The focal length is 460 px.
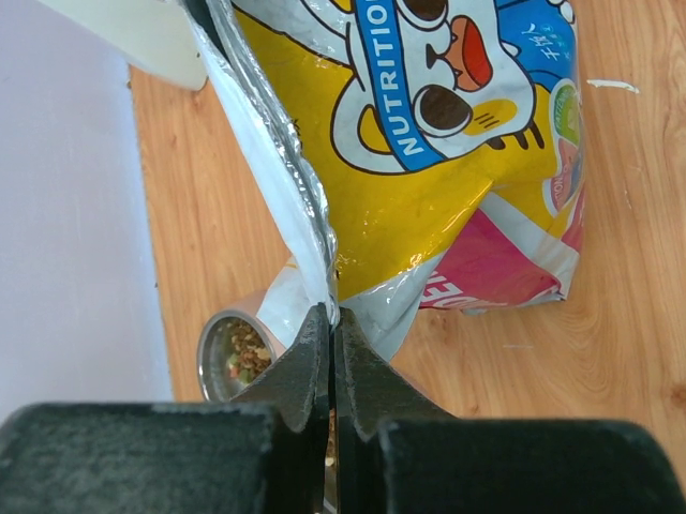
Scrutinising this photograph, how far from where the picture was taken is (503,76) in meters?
0.202

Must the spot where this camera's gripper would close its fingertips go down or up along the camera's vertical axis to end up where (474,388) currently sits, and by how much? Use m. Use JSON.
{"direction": "down", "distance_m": 0.088}

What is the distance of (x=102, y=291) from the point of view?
24.81 inches

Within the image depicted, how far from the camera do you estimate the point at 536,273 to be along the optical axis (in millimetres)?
267

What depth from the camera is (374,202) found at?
17.4 centimetres

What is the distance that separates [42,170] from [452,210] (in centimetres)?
62.2

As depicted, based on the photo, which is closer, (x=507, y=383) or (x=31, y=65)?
(x=507, y=383)

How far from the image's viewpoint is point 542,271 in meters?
0.268

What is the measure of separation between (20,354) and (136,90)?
40.3cm

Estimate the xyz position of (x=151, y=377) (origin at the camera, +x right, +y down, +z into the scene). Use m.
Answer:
(-0.274, 0.173, 0.657)

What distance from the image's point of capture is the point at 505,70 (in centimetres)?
20.3

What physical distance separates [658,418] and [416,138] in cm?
26.0

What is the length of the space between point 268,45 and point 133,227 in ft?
1.917

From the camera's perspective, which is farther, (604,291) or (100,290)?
(100,290)

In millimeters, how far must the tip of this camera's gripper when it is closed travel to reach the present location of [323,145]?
66

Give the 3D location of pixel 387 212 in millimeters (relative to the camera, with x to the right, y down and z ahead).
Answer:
(17, -17, 174)

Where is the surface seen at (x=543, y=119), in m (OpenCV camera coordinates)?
(0.087, -0.059, 0.200)

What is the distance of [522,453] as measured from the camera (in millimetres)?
32

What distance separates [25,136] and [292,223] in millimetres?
629

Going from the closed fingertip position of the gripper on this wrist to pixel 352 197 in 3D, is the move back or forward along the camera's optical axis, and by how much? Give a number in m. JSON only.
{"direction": "forward", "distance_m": 0.023}

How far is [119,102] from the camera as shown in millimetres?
710

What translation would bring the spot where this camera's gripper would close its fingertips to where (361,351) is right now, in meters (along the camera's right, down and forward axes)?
(0.007, 0.002, -0.045)

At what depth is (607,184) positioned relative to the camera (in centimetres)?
31.5

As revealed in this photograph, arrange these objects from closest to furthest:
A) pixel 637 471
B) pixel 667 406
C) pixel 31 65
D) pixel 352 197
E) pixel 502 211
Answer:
1. pixel 637 471
2. pixel 352 197
3. pixel 502 211
4. pixel 667 406
5. pixel 31 65

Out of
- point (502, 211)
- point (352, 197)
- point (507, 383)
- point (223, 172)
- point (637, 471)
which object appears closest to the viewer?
point (637, 471)

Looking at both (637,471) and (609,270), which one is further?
(609,270)

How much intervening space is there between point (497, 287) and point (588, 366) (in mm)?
121
